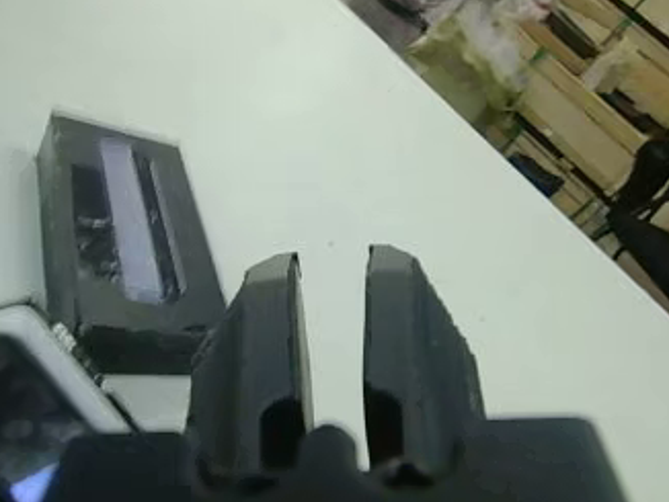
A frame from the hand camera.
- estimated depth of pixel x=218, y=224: 0.300 m
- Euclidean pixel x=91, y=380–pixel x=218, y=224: 0.137 m
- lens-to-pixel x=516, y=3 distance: 2.853 m
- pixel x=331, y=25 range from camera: 0.668 m
